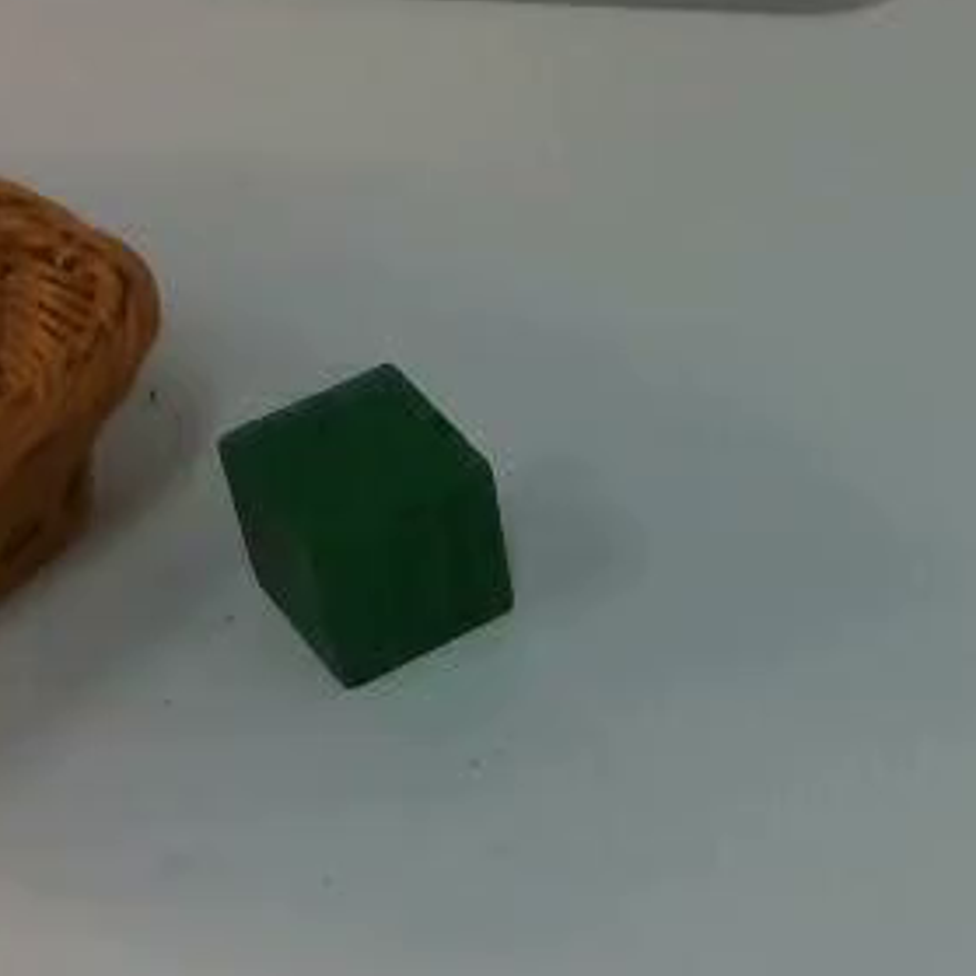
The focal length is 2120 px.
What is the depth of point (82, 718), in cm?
52.4
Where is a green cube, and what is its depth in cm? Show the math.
Pixel: (362, 491)
Edges: (318, 397), (429, 650)
Apparent span = √((429 − 318)² + (650 − 397)²) = 276 px
Real span ≈ 6.7 cm
Depth = focal length × real span ÷ apparent span = 2120 × 6.7 ÷ 276 = 51.5 cm
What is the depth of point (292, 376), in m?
0.606
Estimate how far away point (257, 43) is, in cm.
71.6
